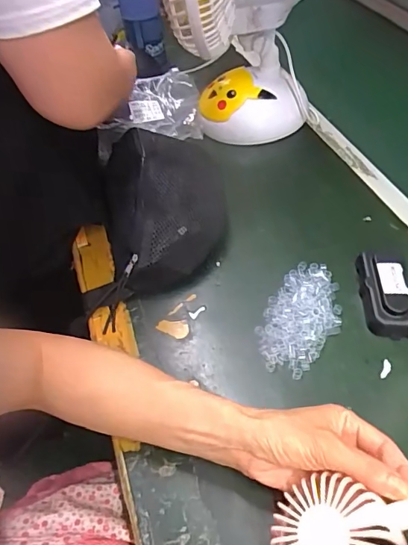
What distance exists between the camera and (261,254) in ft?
1.845

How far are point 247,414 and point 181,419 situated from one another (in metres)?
0.054

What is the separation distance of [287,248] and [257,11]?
312 mm

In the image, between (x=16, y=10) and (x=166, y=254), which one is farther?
(x=166, y=254)

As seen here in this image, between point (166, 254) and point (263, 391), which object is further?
point (166, 254)

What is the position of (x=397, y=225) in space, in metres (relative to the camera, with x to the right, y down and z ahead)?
(0.239, -0.058, 0.563)

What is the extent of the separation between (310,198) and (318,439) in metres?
0.353

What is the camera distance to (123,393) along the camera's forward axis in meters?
0.390

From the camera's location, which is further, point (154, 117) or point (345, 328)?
point (154, 117)

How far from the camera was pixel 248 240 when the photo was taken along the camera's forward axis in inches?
22.65

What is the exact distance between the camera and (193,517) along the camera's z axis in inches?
14.96

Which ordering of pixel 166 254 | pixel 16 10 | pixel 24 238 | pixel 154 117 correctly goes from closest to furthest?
pixel 16 10 < pixel 166 254 < pixel 24 238 < pixel 154 117

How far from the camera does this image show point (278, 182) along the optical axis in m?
0.637

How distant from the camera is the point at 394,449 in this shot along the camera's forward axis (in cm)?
34.6

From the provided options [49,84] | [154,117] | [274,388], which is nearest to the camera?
[49,84]

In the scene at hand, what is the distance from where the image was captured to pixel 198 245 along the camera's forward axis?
530 mm

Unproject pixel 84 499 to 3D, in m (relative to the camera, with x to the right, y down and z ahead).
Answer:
(-0.128, 0.243, 0.494)

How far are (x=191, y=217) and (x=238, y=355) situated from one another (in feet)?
0.564

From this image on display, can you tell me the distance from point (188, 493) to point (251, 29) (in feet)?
1.851

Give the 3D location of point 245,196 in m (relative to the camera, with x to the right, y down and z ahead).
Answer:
(0.055, -0.102, 0.609)

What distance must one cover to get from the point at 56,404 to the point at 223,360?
0.540 feet

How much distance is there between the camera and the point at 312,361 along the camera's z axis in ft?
1.503

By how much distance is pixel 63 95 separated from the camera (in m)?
0.396
